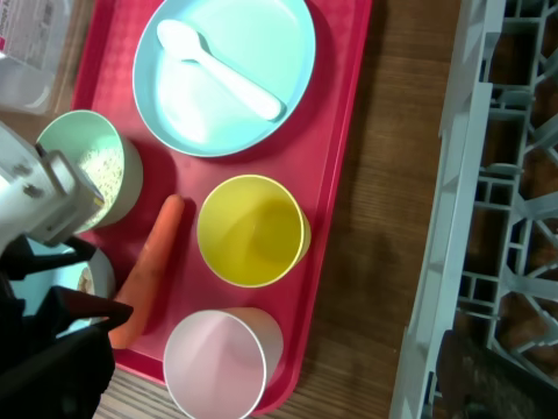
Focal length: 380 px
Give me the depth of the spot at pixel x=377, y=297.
About 31.0 cm.
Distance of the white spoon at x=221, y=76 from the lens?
I'd say 35.6 cm.
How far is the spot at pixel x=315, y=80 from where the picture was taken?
Looks like 34.1 cm.
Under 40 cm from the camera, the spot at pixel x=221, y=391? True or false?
True
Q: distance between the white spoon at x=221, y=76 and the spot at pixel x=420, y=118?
Best guess: 18.4 cm.
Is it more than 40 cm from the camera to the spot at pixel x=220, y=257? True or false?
False
